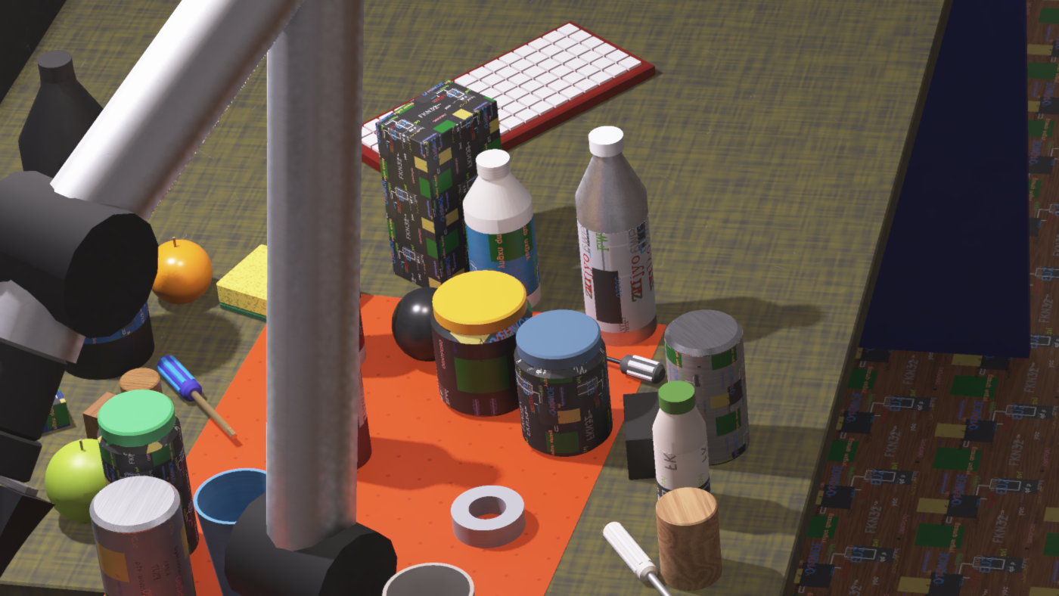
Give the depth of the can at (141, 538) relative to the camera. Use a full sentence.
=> From where the picture was taken, the can at (141, 538) is about 3.10 metres away.
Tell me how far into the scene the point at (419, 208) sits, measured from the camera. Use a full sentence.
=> The camera is separated from the point at (419, 208) by 3.48 metres.
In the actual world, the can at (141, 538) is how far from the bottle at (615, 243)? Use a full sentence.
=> The vector from the can at (141, 538) to the bottle at (615, 243) has a length of 0.53 metres.
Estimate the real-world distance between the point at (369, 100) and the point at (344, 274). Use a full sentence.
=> A straight line from the point at (369, 100) to the point at (344, 274) would be 0.93 metres long.
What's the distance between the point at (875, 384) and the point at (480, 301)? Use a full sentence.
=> The point at (875, 384) and the point at (480, 301) are 1.51 metres apart.
